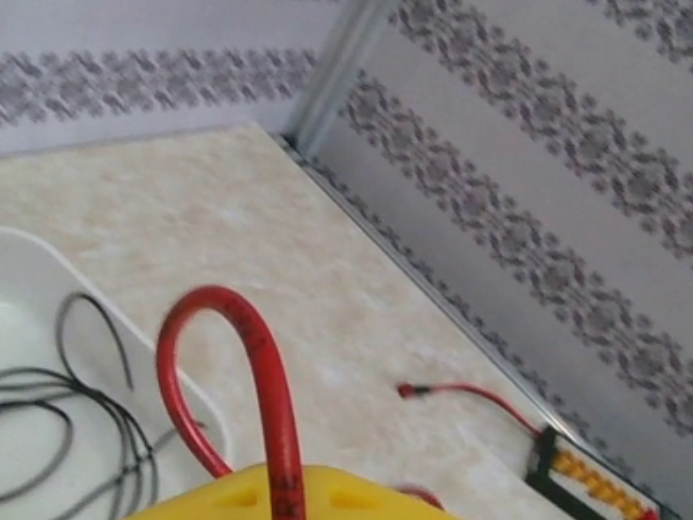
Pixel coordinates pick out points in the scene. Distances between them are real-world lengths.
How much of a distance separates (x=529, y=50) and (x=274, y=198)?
0.30m

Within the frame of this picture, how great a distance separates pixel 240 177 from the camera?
744 mm

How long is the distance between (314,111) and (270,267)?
0.933 ft

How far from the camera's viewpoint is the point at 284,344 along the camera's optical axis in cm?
59.8

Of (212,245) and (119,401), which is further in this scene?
(212,245)

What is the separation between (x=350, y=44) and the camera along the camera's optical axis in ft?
2.67

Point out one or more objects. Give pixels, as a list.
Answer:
- red cable (261, 383)

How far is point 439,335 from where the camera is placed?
2.322ft

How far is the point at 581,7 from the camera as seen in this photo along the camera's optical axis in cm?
66.9

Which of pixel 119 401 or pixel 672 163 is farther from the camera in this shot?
pixel 672 163

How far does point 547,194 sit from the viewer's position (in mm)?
732

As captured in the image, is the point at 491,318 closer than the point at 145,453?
No

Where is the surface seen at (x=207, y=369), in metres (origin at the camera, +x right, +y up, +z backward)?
(-0.109, -0.086, -0.539)

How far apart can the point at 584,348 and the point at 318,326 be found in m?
0.30

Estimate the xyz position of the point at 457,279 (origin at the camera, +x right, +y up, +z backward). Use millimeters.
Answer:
(128, -22, -822)

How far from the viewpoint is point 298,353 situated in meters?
0.60

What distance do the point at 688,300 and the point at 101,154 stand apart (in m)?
0.58

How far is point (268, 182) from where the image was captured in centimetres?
76.3
